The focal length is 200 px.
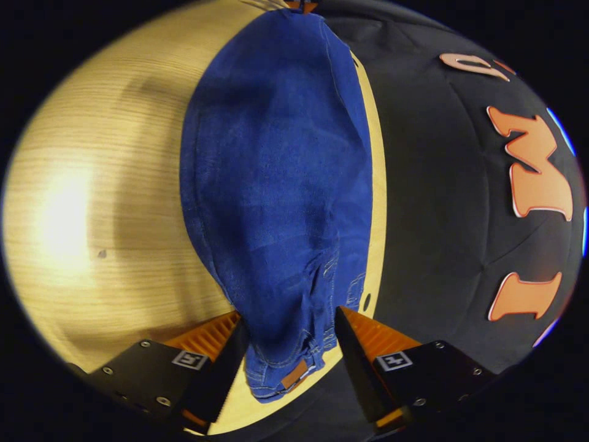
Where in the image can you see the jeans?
(277,184)

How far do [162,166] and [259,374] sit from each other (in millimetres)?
204

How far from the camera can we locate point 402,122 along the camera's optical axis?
0.585 m

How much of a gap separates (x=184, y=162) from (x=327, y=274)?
0.191 meters

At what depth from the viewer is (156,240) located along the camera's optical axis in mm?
90

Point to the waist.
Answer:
(283, 368)

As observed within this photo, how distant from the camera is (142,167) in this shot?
81 mm

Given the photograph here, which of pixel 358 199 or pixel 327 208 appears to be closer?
pixel 327 208

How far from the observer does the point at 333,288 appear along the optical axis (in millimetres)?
239

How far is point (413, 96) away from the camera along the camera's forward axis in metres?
0.532

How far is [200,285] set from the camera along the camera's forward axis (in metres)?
0.110

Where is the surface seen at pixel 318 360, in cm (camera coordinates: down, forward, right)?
(19.9, 18.9, 3.2)

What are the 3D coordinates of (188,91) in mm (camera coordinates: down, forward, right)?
(-102, 92, -72)

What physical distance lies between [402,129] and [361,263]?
0.610 m

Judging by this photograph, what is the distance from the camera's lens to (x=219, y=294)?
0.121 meters

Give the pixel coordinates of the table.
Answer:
(99, 202)

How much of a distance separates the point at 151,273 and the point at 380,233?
0.537 metres

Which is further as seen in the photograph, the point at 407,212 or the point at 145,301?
the point at 407,212

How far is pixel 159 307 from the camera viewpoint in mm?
85
